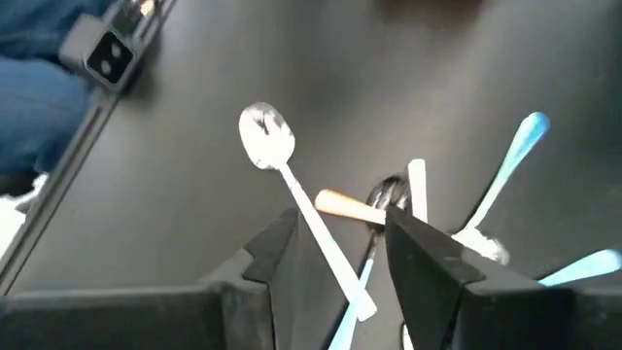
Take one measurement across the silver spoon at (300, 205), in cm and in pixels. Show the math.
Physical size ~ 18.8 cm
Edges: (250, 105), (349, 302)
Size in the image = sqrt((349 - 250)**2 + (302 - 105)**2) = 220 px
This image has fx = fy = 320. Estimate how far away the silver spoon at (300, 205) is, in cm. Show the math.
Distance = focal length * physical size / size in the image = 320 * 18.8 / 220 = 27.3 cm
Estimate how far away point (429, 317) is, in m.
0.074
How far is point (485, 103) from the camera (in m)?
0.303
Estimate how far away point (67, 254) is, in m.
0.273
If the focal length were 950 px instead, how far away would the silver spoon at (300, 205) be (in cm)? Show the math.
Distance = focal length * physical size / size in the image = 950 * 18.8 / 220 = 81.2 cm
